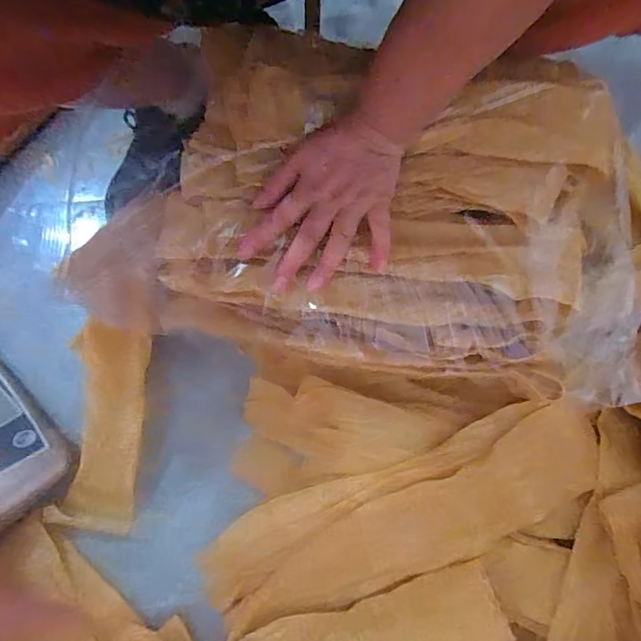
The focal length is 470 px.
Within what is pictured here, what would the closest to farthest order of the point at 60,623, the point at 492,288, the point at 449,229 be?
the point at 492,288, the point at 449,229, the point at 60,623

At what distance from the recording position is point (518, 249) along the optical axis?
1.216ft

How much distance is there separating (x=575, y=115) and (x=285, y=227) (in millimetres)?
268

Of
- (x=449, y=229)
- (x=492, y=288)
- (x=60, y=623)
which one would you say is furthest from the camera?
(x=60, y=623)

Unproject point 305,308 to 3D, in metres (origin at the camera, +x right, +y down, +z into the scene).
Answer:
(-0.012, -0.010, 0.400)

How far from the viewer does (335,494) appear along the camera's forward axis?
1.442 feet

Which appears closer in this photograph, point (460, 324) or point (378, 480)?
point (460, 324)

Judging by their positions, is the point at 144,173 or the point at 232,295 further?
the point at 144,173

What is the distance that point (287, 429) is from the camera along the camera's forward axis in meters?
0.466

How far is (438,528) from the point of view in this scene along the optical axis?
41.8cm

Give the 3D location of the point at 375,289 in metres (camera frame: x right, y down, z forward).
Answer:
(0.046, -0.025, 0.384)

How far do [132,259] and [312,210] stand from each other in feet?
0.701

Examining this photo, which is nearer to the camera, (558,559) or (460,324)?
(460,324)

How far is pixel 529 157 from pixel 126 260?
40.1cm

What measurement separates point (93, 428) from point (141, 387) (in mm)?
61

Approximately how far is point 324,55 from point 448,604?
0.501 meters

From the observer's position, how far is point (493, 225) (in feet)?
1.258

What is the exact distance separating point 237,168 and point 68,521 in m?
0.380

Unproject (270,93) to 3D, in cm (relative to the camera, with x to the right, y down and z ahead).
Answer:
(-4.5, -20.6, 43.0)

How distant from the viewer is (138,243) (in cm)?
49.3

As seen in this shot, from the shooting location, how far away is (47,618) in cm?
43.0

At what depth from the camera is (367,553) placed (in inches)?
16.67

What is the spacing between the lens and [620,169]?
0.396 meters
